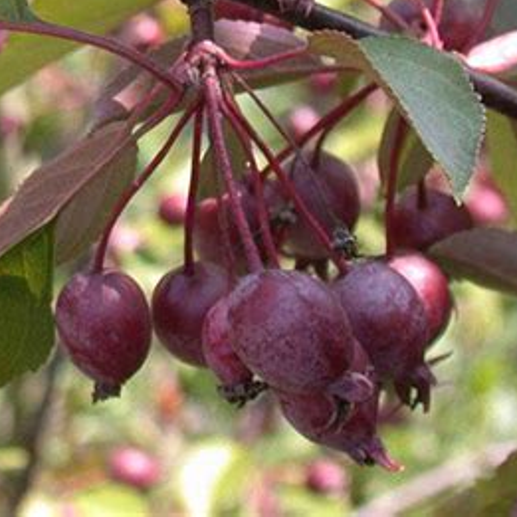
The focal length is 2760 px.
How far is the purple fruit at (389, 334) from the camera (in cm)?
39.2
